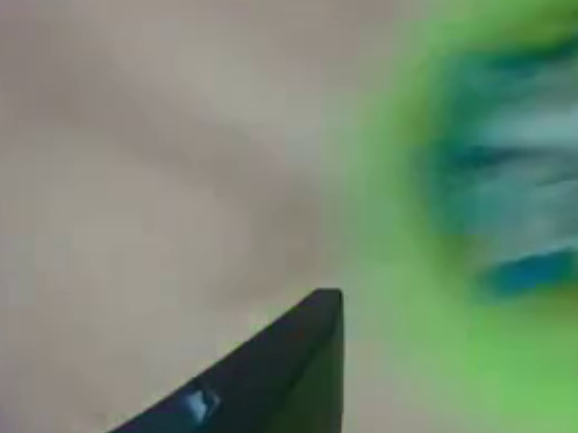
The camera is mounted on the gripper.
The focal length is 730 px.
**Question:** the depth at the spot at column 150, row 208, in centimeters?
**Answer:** 34.3 cm

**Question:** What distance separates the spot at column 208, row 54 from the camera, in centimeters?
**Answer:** 32.5 cm

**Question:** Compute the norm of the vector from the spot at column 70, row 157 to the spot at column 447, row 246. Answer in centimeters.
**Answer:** 17.7 cm

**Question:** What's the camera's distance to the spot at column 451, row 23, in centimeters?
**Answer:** 19.7 cm

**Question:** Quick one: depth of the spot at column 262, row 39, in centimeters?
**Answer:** 31.7 cm

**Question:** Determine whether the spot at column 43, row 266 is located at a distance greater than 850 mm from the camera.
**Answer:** No

